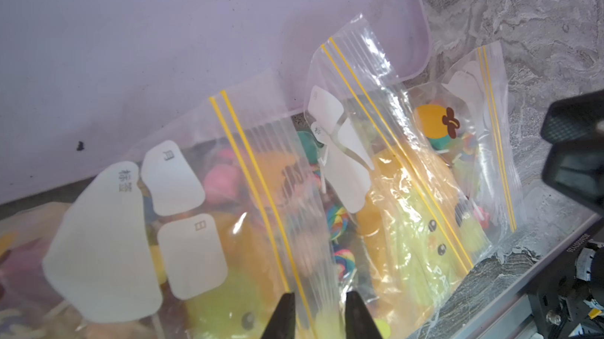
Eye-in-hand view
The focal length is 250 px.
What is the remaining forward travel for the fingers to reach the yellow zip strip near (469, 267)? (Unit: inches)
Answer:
2.7
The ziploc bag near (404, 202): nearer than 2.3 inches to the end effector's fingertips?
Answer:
No
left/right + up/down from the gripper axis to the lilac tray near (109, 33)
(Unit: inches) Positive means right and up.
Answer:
(-4.8, 3.3)
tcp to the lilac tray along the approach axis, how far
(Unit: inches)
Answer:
3.9
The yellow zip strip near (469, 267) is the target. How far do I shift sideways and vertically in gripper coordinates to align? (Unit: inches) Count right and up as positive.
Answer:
(4.3, -2.4)
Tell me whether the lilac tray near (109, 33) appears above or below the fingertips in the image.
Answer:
Above
